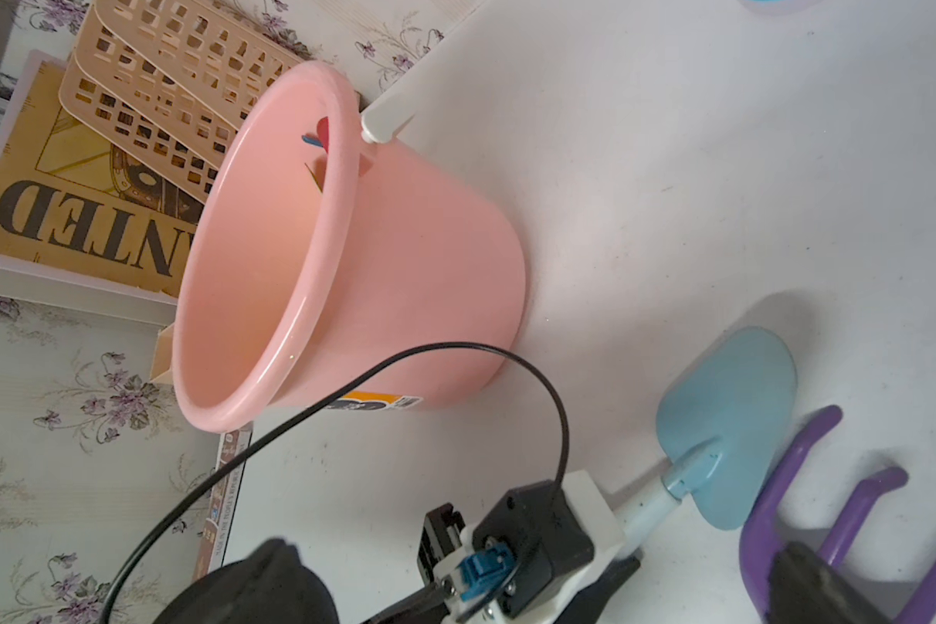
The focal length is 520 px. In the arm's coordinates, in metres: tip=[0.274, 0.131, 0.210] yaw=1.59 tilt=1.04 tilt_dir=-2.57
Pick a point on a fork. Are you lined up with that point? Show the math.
Fork: pixel (856, 517)
Going straight down, the gripper lands at: (822, 520)
Error right in the image ≈ 0.018 m
Error up in the image ≈ 0.003 m
Image right, in the arm's axes = (cos(yaw), sin(yaw)) = (cos(1.59), sin(1.59)) = (-0.019, 1.000)
Image up, in the arm's axes = (-sin(yaw), cos(yaw)) = (-1.000, -0.019)
Move = error right × image right + error up × image up = 0.018 × (-0.019, 1.000) + 0.003 × (-1.000, -0.019) = (-0.003, 0.018) m
Goal = tip + move = (0.274, 0.131) + (-0.003, 0.018) = (0.271, 0.149) m
Distance to move = √((-0.003)² + 0.018²) = 0.018 m
Lined up (within 0.02 m)? 0.018 < 0.02, so yes
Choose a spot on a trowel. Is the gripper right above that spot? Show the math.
Trowel: pixel (727, 422)
Going straight down, the gripper lands at: (822, 520)
Error right in the image ≈ -0.036 m
Error up in the image ≈ 0.043 m
Image right, in the arm's axes = (cos(yaw), sin(yaw)) = (cos(1.59), sin(1.59)) = (-0.019, 1.000)
Image up, in the arm's axes = (-sin(yaw), cos(yaw)) = (-1.000, -0.019)
Move = error right × image right + error up × image up = -0.036 × (-0.019, 1.000) + 0.043 × (-1.000, -0.019) = (-0.042, -0.037) m
Goal = tip + move = (0.274, 0.131) + (-0.042, -0.037) = (0.232, 0.094) m
Distance to move = √((-0.042)² + (-0.037)²) = 0.056 m
Lined up (within 0.02 m)? 0.056 ≥ 0.02, so no
